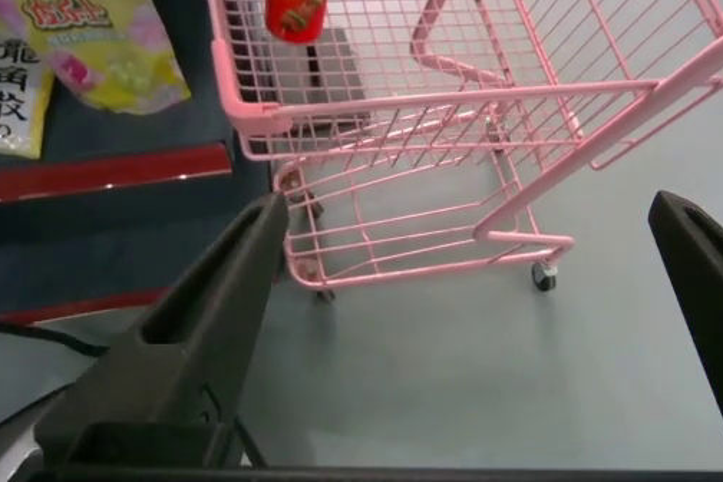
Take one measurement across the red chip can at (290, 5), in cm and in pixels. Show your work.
True size: about 6.3 cm
Opposite edges: (266, 5), (326, 5)
Size in pixels = 326 - 266 = 60 px
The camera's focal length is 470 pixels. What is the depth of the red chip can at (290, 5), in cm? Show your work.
Distance from the camera = focal length * true size / size in pixels = 470 * 6.3 / 60 = 49.4 cm
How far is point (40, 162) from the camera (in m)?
0.545
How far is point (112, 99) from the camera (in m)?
0.555
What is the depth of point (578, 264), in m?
1.160
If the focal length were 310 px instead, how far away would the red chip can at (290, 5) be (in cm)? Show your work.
Distance from the camera = focal length * true size / size in pixels = 310 * 6.3 / 60 = 32.5 cm
